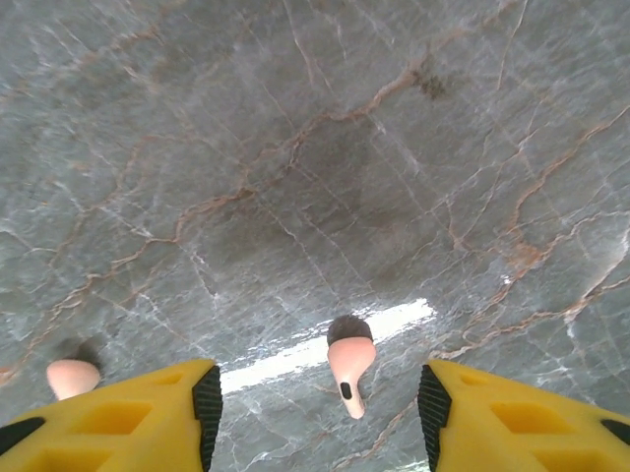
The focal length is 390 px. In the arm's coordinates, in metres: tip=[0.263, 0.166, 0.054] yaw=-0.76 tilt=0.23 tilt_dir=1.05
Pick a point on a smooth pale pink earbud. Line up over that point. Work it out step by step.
Smooth pale pink earbud: pixel (350, 354)
Spot straight below the gripper: (326, 308)
Gap right in the image ≈ 0.009 m
Gap up in the image ≈ -0.015 m
Image right, in the arm's axes = (cos(yaw), sin(yaw)) = (cos(-0.76), sin(-0.76)) = (0.725, -0.689)
Image up, in the arm's axes = (-sin(yaw), cos(yaw)) = (0.689, 0.725)
Move = gap right × image right + gap up × image up = 0.009 × (0.725, -0.689) + (-0.015) × (0.689, 0.725) = (-0.004, -0.017) m
Goal = tip + move = (0.263, 0.166) + (-0.004, -0.017) = (0.259, 0.149) m
Length of the move = √((-0.004)² + (-0.017)²) = 0.017 m
Lined up before the move (within 0.02 m)? 0.017 < 0.02, so yes
